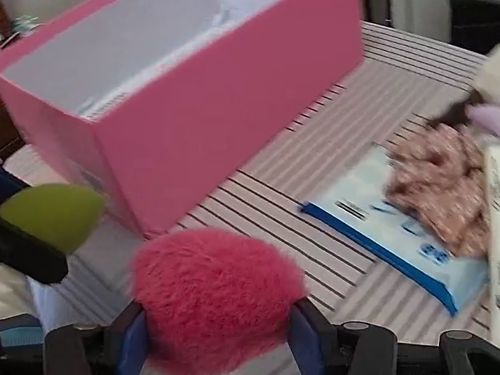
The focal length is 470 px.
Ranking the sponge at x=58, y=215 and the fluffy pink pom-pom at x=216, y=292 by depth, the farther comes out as the sponge.
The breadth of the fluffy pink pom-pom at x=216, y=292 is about 4.8 centimeters.
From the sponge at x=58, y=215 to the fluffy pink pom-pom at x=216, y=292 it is 11.1 centimeters.
